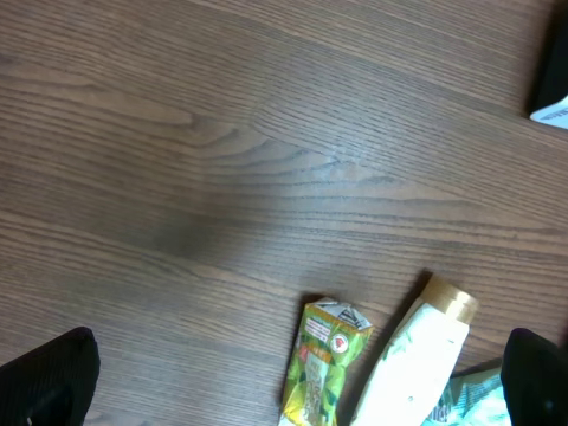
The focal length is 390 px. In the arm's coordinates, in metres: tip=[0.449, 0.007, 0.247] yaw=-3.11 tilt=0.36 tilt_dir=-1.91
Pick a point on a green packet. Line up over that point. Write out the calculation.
Green packet: pixel (335, 330)
Going straight down, the gripper lands at: (254, 219)
Error right in the image ≈ 0.063 m
Error up in the image ≈ -0.084 m
Image right, in the arm's axes = (cos(yaw), sin(yaw)) = (cos(-3.11), sin(-3.11)) = (-1.000, -0.032)
Image up, in the arm's axes = (-sin(yaw), cos(yaw)) = (0.032, -1.000)
Move = error right * image right + error up * image up = 0.063 * (-1.000, -0.032) + (-0.084) * (0.032, -1.000) = (-0.066, 0.082) m
New position = tip + move = (0.449, 0.007) + (-0.066, 0.082) = (0.383, 0.089) m
Length of the move = sqrt((-0.066)^2 + 0.082^2) = 0.105 m
Lined up to begin with (within 0.02 m)? 0.105 >= 0.02, so no
